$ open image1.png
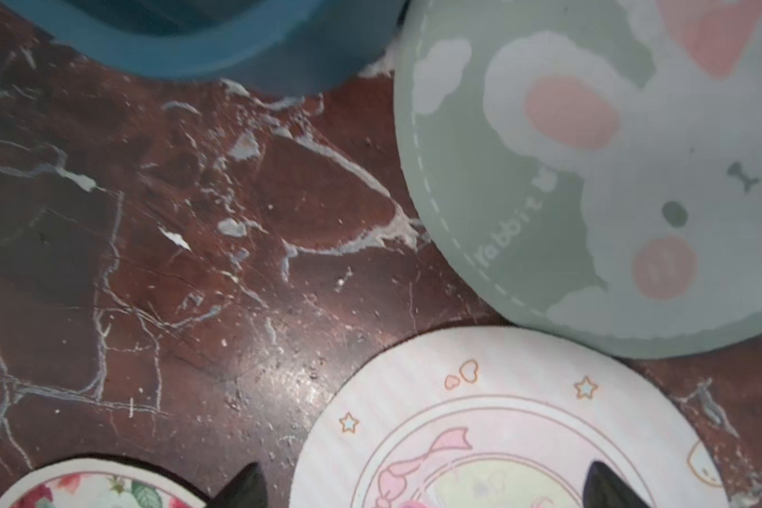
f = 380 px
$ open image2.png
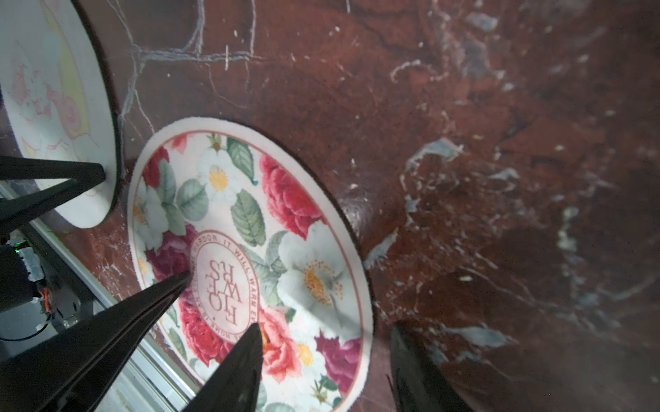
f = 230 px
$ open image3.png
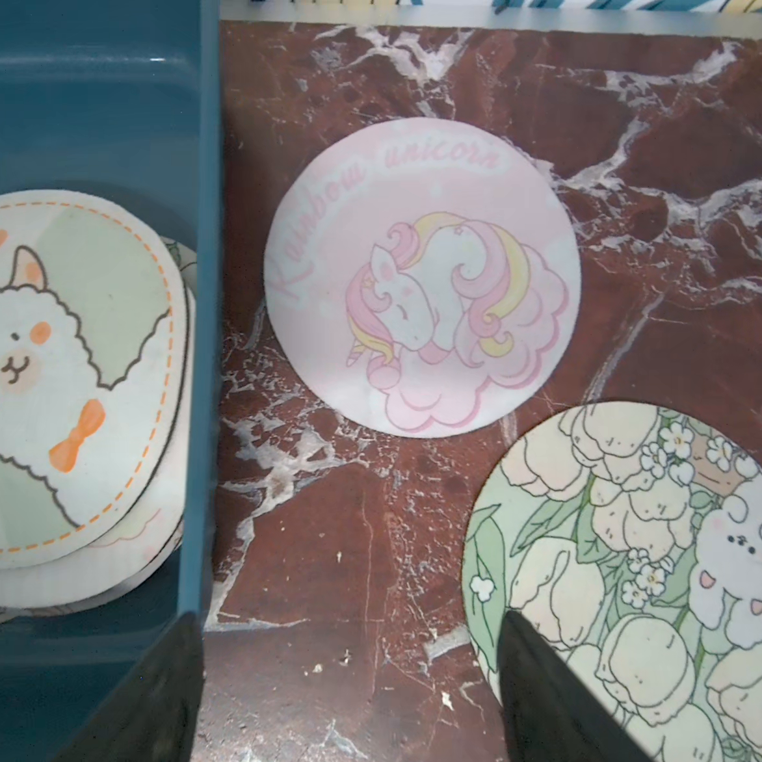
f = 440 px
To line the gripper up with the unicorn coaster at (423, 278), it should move 4.2 cm to the right and 2.6 cm up.
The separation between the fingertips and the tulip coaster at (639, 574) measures 20.4 cm.
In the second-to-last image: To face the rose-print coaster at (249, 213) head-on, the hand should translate 3.8 cm to the left and 3.2 cm up.
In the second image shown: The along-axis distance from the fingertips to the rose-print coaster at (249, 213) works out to 3.8 cm.
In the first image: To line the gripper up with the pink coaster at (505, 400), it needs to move 3.2 cm to the right.
